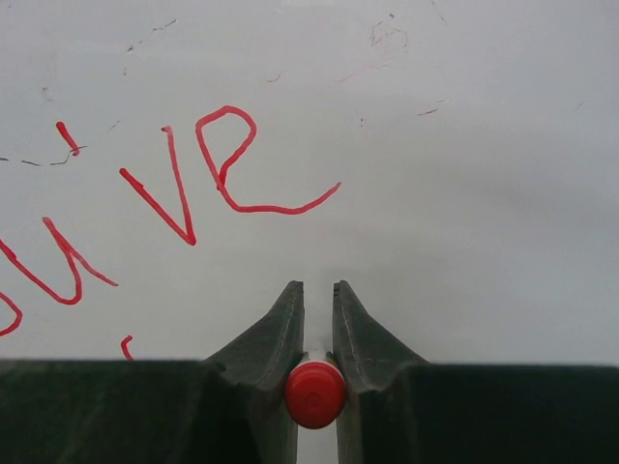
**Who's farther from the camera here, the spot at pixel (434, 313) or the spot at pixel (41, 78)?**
spot at pixel (434, 313)

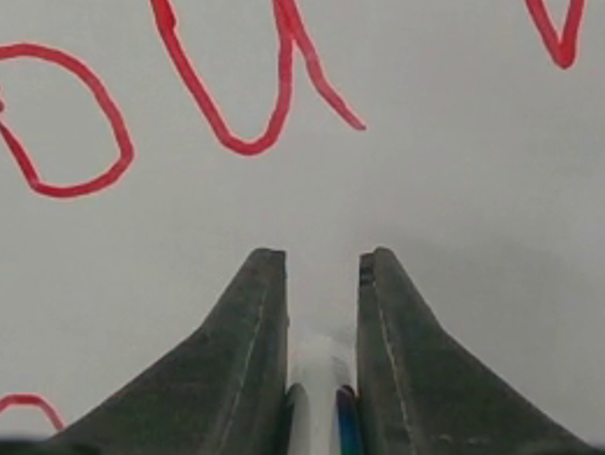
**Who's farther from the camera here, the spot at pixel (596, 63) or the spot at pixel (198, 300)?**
spot at pixel (198, 300)

